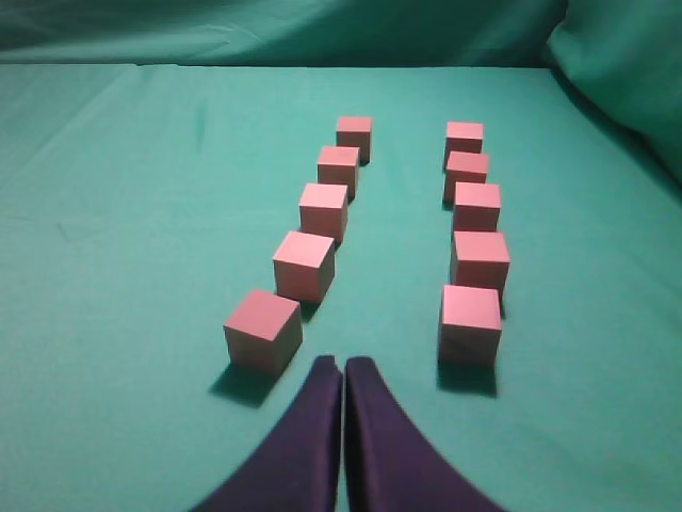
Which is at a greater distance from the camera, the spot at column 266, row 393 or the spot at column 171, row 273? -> spot at column 171, row 273
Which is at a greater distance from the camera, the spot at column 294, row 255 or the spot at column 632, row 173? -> spot at column 632, row 173
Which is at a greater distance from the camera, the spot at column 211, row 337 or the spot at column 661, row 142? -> spot at column 661, row 142
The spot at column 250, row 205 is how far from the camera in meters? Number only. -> 0.412
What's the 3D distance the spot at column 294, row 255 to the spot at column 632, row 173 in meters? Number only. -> 0.306
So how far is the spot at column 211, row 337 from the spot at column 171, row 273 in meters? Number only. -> 0.068
